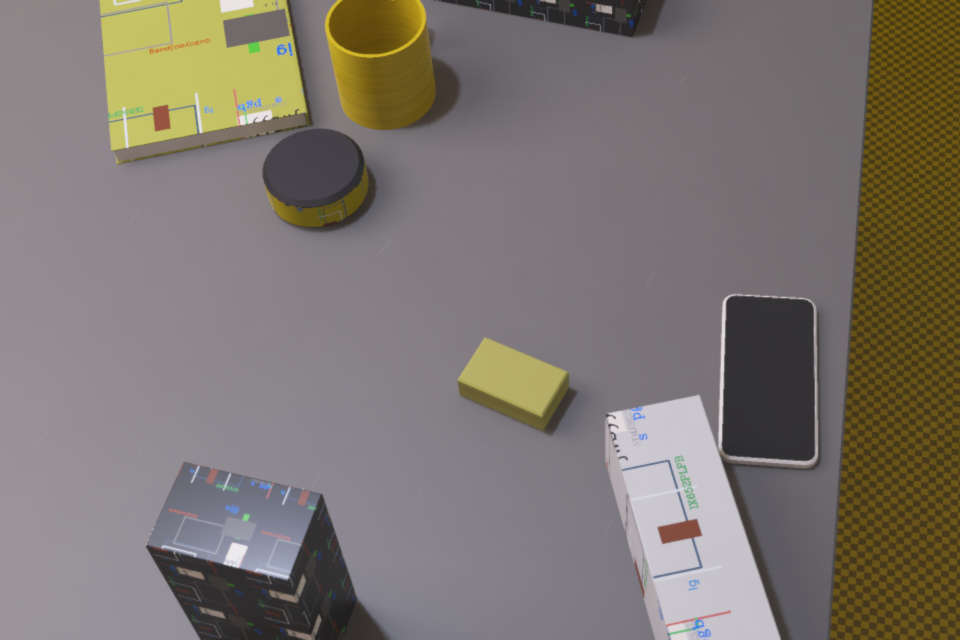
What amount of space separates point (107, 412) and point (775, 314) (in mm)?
518

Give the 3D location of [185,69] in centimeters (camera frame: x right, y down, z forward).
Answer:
(-26.2, -22.3, 129.2)

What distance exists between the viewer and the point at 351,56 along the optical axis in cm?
119.2

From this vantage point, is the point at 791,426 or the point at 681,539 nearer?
the point at 681,539

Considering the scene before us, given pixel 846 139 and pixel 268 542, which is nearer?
pixel 268 542

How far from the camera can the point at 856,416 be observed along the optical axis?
185.7cm

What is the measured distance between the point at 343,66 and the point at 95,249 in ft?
0.84

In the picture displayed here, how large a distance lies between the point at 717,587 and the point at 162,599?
0.39 m

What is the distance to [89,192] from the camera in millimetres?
1242

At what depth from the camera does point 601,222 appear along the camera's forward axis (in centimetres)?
118.6

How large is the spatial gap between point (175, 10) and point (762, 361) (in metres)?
0.63

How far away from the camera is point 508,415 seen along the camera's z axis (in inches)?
42.77

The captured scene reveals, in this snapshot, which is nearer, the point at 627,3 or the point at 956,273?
the point at 627,3

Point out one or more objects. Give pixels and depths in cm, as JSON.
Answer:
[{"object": "can", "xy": [315, 178], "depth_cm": 118.8}, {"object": "block", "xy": [513, 383], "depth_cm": 107.7}]

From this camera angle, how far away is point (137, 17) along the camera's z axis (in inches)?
52.53

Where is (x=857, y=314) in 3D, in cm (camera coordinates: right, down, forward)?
(50.5, -0.7, 194.4)

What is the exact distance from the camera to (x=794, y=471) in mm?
1047

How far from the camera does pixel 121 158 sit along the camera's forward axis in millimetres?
1256
